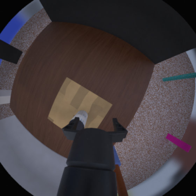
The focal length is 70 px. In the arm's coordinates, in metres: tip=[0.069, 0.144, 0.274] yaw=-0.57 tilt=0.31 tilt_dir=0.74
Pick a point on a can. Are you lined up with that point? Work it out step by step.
Can: pixel (82, 119)
Where the gripper would land: (95, 105)
Gap right in the image ≈ -0.044 m
Gap up in the image ≈ -0.032 m
Image right, in the arm's axes = (cos(yaw), sin(yaw)) = (cos(-0.57), sin(-0.57)) = (0.842, -0.540)
Image up, in the arm's axes = (-sin(yaw), cos(yaw)) = (0.540, 0.842)
Move = gap right × image right + gap up × image up = -0.044 × (0.842, -0.540) + (-0.032) × (0.540, 0.842) = (-0.054, -0.003) m
Goal = tip + move = (0.069, 0.144) + (-0.054, -0.003) = (0.015, 0.141) m
Length of the move = √((-0.054)² + (-0.003)²) = 0.054 m
Lined up (within 0.02 m)? 0.054 ≥ 0.02, so no
